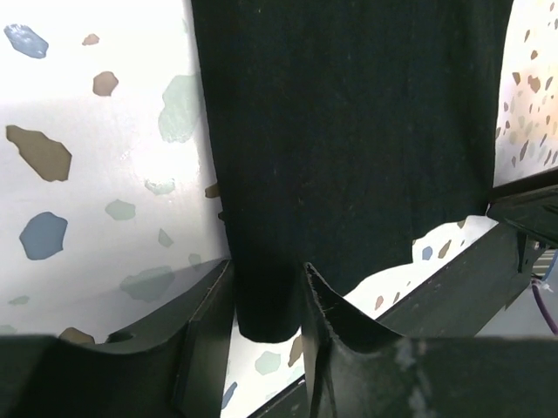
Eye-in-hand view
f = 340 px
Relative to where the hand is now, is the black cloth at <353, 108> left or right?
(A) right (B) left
(A) right
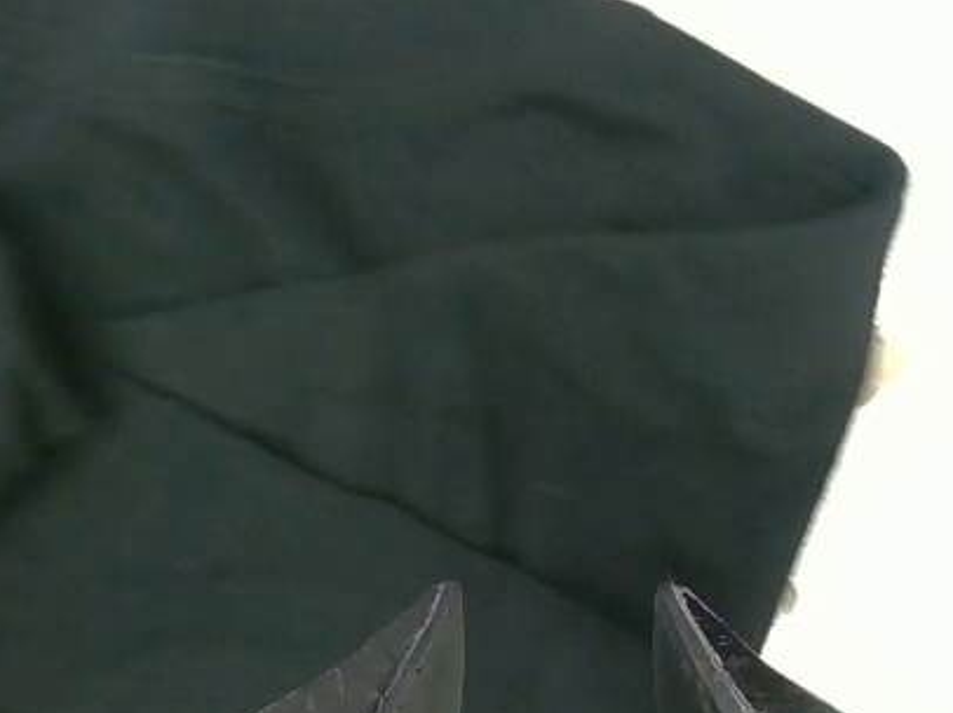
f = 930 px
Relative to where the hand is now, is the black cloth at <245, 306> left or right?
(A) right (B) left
(B) left
